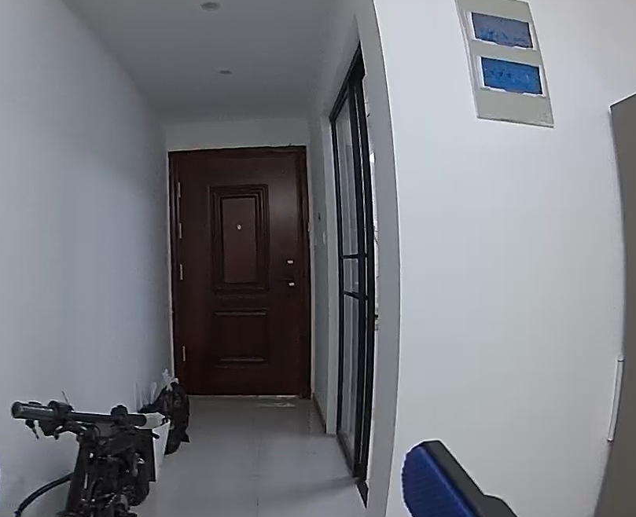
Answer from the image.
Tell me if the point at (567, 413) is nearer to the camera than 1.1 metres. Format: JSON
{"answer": false}

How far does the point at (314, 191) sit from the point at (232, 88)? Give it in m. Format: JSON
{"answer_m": 1.05}

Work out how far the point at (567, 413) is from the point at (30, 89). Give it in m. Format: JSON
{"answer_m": 2.28}

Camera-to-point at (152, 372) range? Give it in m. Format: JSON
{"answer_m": 3.23}

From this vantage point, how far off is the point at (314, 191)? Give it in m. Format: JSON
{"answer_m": 3.90}

